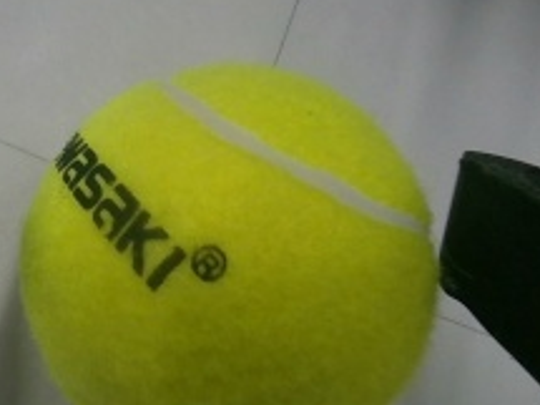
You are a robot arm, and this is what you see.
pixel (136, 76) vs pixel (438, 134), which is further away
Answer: pixel (438, 134)
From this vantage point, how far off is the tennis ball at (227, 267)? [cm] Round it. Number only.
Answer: 6
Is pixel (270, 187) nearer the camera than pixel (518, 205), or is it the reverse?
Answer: pixel (270, 187)
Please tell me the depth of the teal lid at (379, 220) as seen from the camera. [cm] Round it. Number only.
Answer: no teal lid in view
